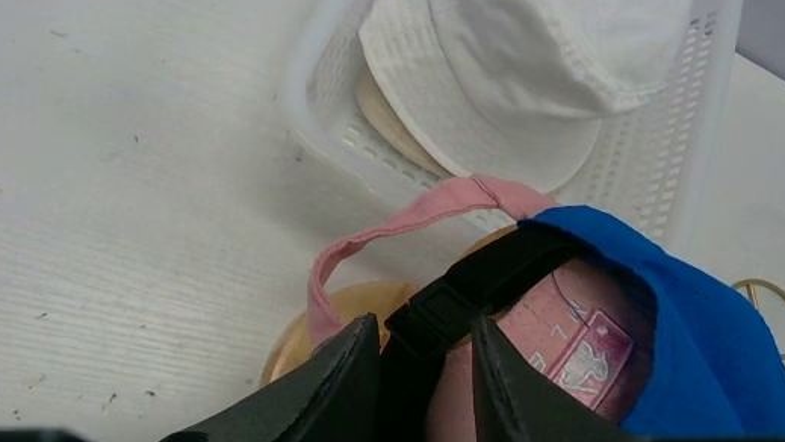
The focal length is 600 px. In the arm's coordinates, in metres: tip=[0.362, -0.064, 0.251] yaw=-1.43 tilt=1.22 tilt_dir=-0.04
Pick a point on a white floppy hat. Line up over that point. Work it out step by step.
White floppy hat: at (530, 17)
Spot straight below the gripper: (408, 333)
Offset right in the picture: about 0.096 m
Offset up in the picture: about 0.189 m
Picture right, in the arm's axes = (cos(yaw), sin(yaw)) = (cos(-1.43), sin(-1.43)) = (0.140, -0.990)
Picture up, in the arm's axes = (-sin(yaw), cos(yaw)) = (0.990, 0.140)
Move = offset right * picture right + offset up * picture up = 0.096 * (0.140, -0.990) + 0.189 * (0.990, 0.140) = (0.201, -0.069) m
Goal = tip + move = (0.362, -0.064) + (0.201, -0.069) = (0.563, -0.133) m
Length of the move = sqrt(0.201^2 + (-0.069)^2) = 0.213 m
Lined up before moving (within 0.02 m)? 0.213 >= 0.02, so no
